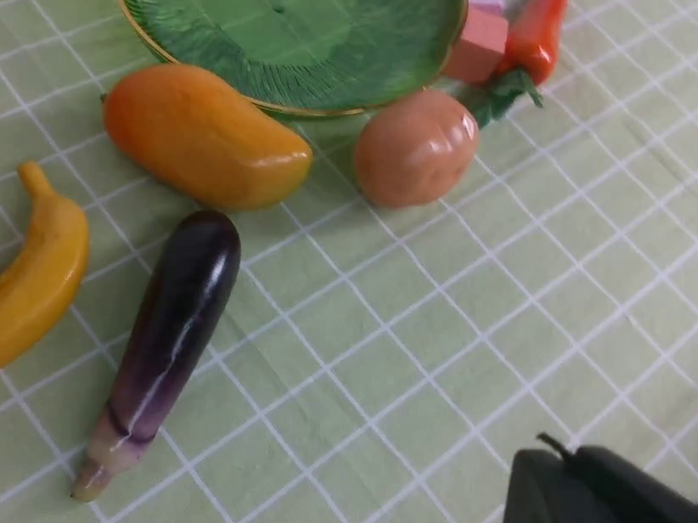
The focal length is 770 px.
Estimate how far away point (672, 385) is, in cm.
49.8
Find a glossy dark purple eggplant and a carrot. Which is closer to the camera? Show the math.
Glossy dark purple eggplant: at (192, 282), depth ~ 39.0 cm
Carrot: at (531, 51), depth ~ 52.6 cm
Comparison: 39.0 < 52.6
Closer to the camera: glossy dark purple eggplant
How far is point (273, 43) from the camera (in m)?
0.526
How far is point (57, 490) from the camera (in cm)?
37.4
